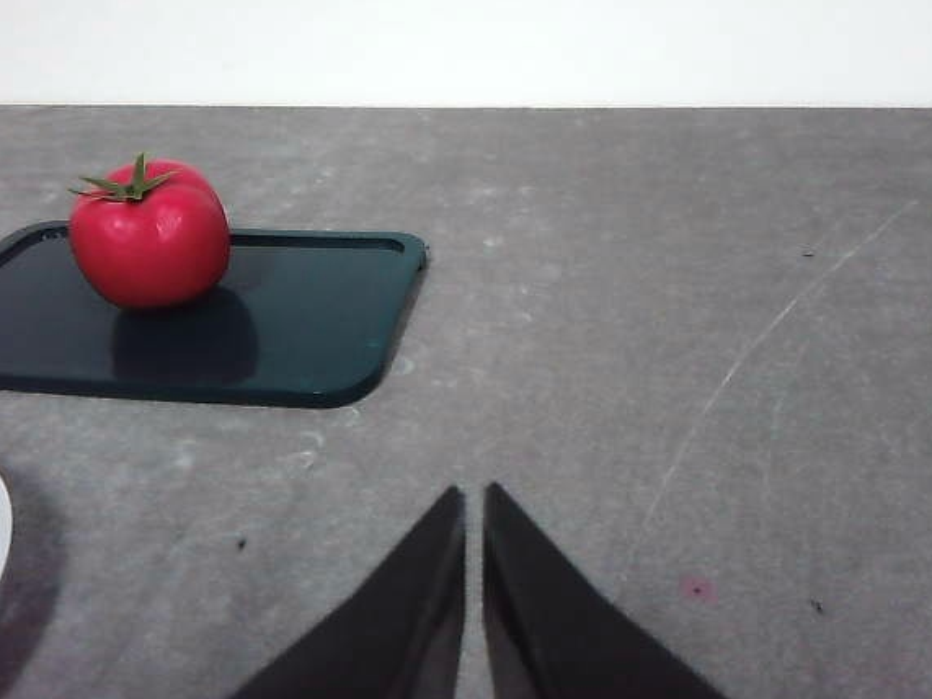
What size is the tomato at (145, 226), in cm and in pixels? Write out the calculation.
Physical size ≈ 7.7 cm
Edge pixels: (122, 167), (177, 304)
Apparent size = √((177 - 122)² + (304 - 167)²) = 148 px
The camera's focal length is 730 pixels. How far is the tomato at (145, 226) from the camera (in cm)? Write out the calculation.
Distance = focal length × physical size / apparent size = 730 × 7.7 / 148 = 38.0 cm
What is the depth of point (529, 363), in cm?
35.4
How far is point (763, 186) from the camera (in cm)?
52.2
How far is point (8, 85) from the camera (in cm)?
73.0
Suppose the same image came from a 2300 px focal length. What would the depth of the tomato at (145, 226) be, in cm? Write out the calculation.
Distance = focal length × physical size / apparent size = 2300 × 7.7 / 148 = 119.7 cm
